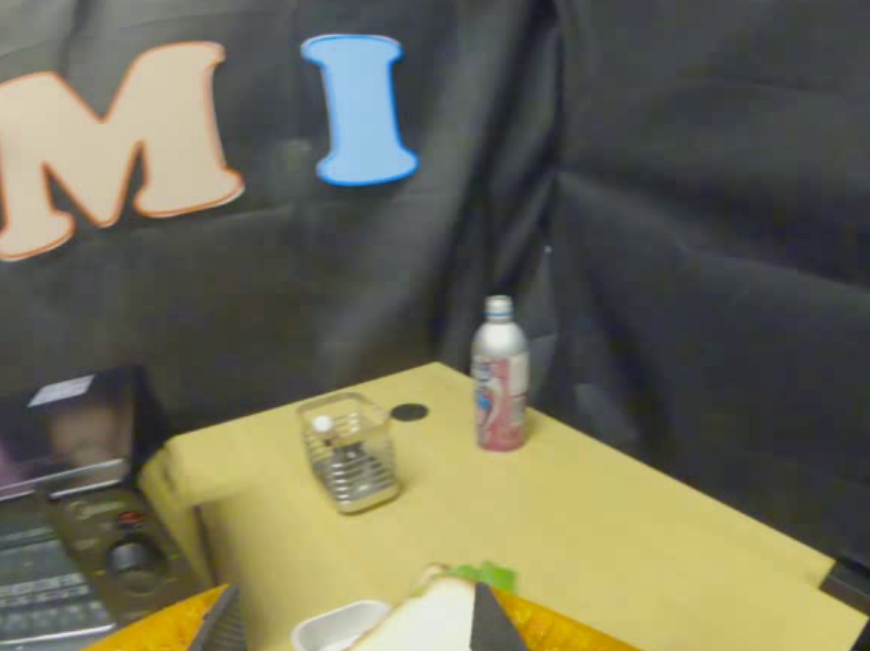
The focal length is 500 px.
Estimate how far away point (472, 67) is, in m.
0.679
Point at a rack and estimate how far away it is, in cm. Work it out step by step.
Location: (350, 451)
Endpoints: (310, 461), (393, 444)
Size in pixels = sqrt((393 - 310)^2 + (461 - 444)^2) = 85 px
Actual size ≈ 8.1 cm
Depth = focal length * actual size / size in pixels = 500 * 8.1 / 85 = 47.6 cm
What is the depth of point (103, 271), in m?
0.599
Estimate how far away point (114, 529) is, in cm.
22.2
